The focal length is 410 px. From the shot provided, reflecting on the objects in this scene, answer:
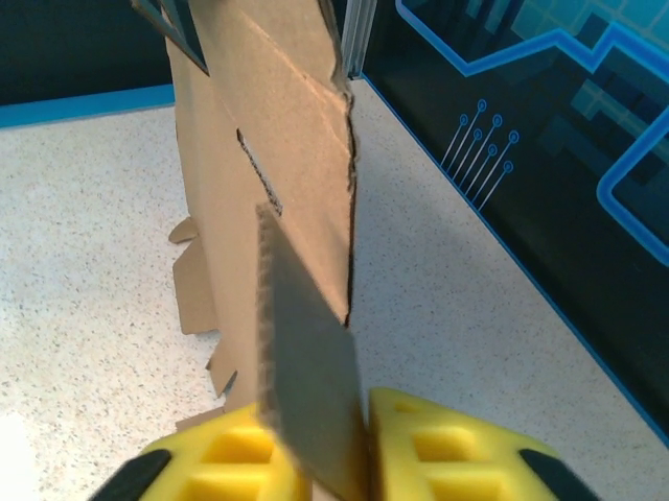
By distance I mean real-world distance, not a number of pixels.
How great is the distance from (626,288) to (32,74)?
35.17 inches

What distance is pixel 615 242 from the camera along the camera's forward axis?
0.48 meters

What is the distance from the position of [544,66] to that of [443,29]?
194mm

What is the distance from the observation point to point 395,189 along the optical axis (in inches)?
25.54

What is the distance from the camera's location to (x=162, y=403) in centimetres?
41.7

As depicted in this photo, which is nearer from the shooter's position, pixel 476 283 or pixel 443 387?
pixel 443 387

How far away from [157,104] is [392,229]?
0.45 metres

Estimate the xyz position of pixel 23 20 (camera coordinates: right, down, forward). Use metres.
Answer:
(-0.443, -0.333, 0.576)

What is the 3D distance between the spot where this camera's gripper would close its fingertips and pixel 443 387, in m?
0.41

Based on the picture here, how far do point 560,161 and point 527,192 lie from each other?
68 mm

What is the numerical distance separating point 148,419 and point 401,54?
0.69 m

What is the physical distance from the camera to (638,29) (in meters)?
0.41

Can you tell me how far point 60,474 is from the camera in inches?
14.52

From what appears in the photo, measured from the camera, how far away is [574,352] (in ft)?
1.72

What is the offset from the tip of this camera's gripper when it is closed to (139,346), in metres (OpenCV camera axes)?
(-0.217, 0.066, 0.354)

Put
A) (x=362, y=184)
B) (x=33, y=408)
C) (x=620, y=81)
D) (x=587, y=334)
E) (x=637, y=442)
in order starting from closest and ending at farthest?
(x=33, y=408)
(x=620, y=81)
(x=637, y=442)
(x=587, y=334)
(x=362, y=184)

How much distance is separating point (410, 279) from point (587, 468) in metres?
0.29

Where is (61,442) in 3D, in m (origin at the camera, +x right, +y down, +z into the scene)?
(-0.260, 0.178, 0.383)

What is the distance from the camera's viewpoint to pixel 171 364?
441 mm

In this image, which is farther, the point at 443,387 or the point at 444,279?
the point at 444,279

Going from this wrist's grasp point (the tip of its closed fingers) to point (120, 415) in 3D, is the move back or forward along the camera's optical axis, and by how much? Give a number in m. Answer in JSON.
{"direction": "forward", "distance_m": 0.311}

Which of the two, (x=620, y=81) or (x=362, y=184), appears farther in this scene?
(x=362, y=184)

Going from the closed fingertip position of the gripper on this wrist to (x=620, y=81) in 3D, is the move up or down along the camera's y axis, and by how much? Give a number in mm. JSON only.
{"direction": "up", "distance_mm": 218}

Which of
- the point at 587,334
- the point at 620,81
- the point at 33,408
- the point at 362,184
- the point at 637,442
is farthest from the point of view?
the point at 362,184

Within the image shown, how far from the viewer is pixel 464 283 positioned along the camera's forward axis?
22.15 inches

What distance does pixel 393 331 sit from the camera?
50.4 centimetres

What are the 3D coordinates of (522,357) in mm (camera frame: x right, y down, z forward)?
(233, 129, 509)
